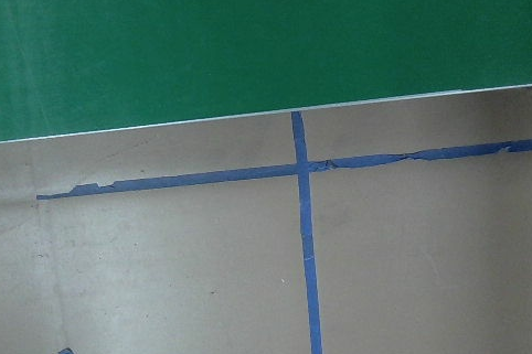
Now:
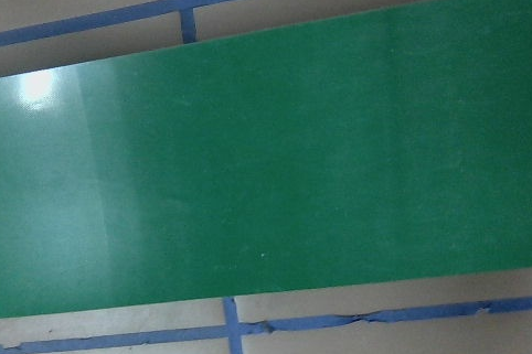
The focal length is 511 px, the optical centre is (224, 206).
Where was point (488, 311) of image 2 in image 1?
[508, 150]
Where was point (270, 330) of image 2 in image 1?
[334, 167]
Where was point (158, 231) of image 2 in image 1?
[270, 49]
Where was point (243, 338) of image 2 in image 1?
[310, 174]
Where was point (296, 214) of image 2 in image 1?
[382, 36]
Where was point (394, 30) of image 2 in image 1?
out of view
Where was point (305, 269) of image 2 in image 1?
[387, 80]
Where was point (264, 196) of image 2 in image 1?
[358, 21]
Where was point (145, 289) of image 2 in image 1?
[256, 98]
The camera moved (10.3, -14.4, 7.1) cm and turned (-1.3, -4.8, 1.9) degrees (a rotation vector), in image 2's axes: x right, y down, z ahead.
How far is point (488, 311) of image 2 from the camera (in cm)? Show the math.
In image 1: (508, 150)
Lens distortion: small
Corrected for the turn = (508, 150) rotated by (1.3, 4.8, -1.9) degrees = (566, 124)
Parallax in y = 124 − 311 = -187 px
Pixels from centre = 124 − 206 = -82 px
Depth = (focal length × move down − pixels from centre × move ahead) ÷ parallax = (511 × (-14.4) − (-82) × 7.1) ÷ (-187) = (-7358.4 − (-582.2)) ÷ (-187) = -6776.2 ÷ (-187) = 36.2 cm
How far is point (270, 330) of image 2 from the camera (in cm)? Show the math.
In image 1: (334, 167)
Lens distortion: small
Corrected for the turn = (334, 167) rotated by (1.3, 4.8, -1.9) degrees = (378, 150)
Parallax in y = 150 − 330 = -180 px
Pixels from centre = 150 − 206 = -56 px
Depth = (focal length × move down − pixels from centre × move ahead) ÷ parallax = (511 × (-14.4) − (-56) × 7.1) ÷ (-180) = (-7358.4 − (-397.6)) ÷ (-180) = -6960.8 ÷ (-180) = 38.7 cm
